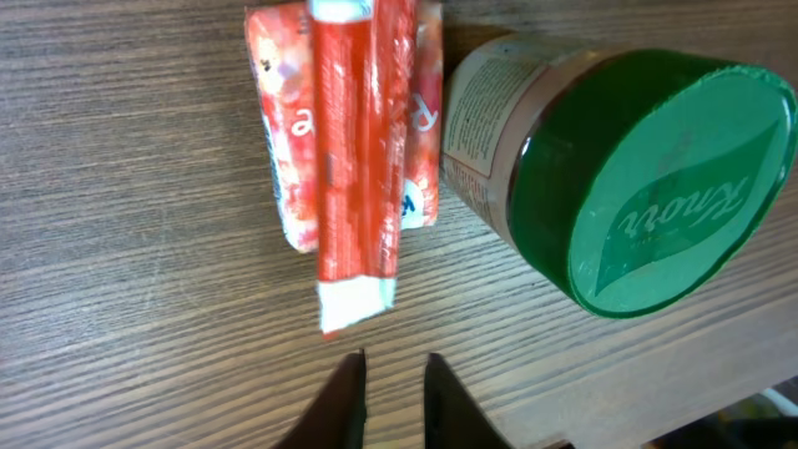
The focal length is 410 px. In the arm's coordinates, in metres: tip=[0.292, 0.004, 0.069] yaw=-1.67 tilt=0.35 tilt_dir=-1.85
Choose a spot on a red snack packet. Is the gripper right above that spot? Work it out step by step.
Red snack packet: at (364, 29)
Where the gripper would land: (356, 286)
Gap right in the picture: about 0.006 m
Gap up in the picture: about 0.071 m
Picture right, in the arm's axes = (cos(yaw), sin(yaw)) = (cos(-1.67), sin(-1.67)) = (-0.099, -0.995)
Picture up, in the arm's axes = (-sin(yaw), cos(yaw)) = (0.995, -0.099)
Move = gap right * picture right + gap up * picture up = 0.006 * (-0.099, -0.995) + 0.071 * (0.995, -0.099) = (0.070, -0.013) m
Target = tip + move = (0.292, 0.004) + (0.070, -0.013) = (0.362, -0.009) m
Length of the move = sqrt(0.070^2 + (-0.013)^2) = 0.071 m
Lined up (within 0.02 m)? 0.071 >= 0.02, so no
